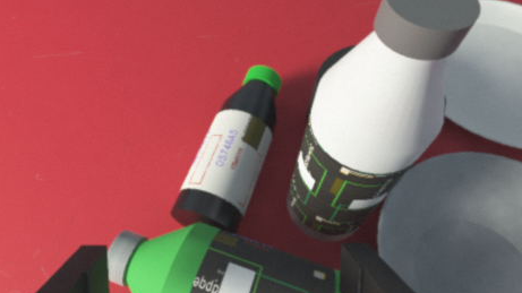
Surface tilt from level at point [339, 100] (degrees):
67
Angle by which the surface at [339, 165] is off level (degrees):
90
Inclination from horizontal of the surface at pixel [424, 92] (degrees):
67
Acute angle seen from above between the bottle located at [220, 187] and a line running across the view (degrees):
72
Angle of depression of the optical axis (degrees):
59
